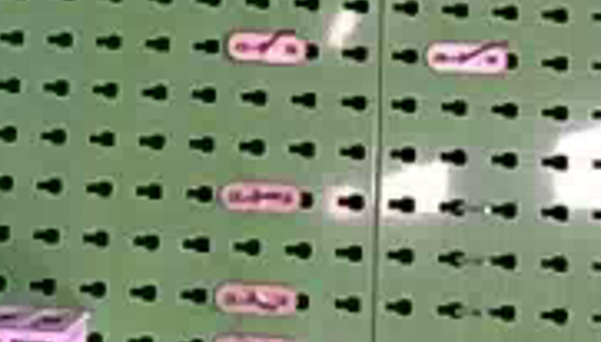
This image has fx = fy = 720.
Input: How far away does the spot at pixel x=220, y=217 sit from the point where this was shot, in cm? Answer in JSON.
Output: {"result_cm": 70.7}
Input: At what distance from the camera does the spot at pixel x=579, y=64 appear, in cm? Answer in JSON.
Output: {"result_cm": 78.0}
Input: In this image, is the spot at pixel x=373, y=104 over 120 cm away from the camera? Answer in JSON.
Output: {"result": false}
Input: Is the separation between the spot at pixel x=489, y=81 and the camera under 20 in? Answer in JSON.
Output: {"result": false}
